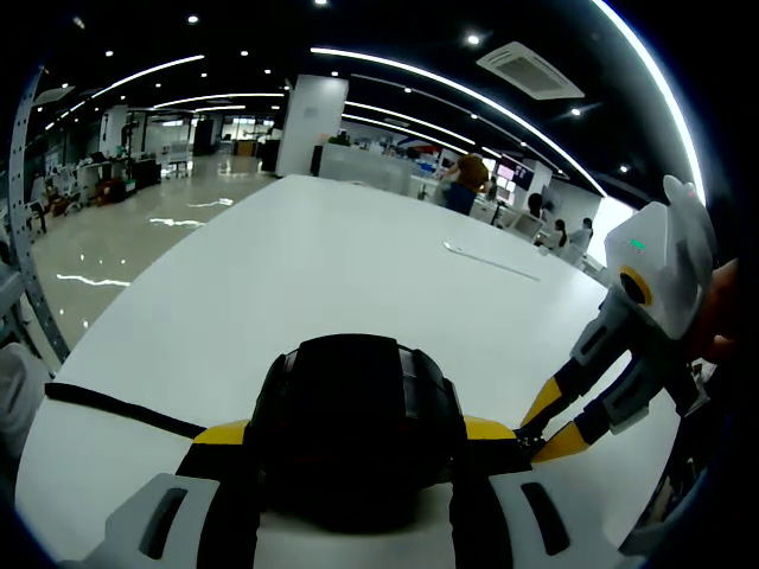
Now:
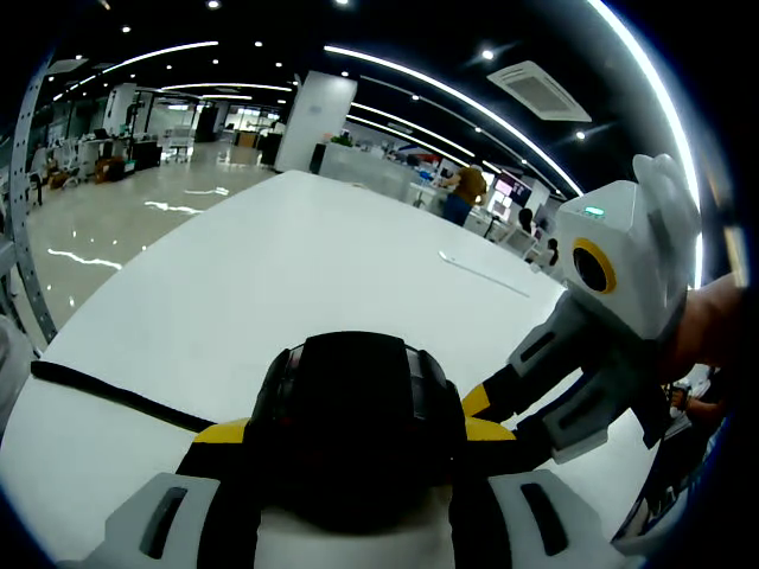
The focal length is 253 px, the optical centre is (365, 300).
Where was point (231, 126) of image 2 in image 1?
[228, 136]
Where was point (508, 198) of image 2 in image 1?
[511, 182]
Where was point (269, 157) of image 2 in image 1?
[269, 163]
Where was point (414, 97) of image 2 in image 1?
[407, 90]
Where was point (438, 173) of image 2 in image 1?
[439, 164]
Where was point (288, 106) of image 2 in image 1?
[282, 111]
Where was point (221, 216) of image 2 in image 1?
[221, 227]
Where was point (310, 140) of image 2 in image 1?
[307, 143]
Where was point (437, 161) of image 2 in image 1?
[436, 152]
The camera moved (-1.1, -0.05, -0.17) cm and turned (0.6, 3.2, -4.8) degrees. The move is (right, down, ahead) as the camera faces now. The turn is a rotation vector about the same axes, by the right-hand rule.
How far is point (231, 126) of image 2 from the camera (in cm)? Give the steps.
Match in image 1: (228, 136)
Lens distortion: too large to triangulate
Estimated depth ≈ 430.2 cm
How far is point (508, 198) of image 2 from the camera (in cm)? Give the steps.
Match in image 1: (511, 182)
Lens distortion: too large to triangulate
Estimated depth ≈ 321.4 cm
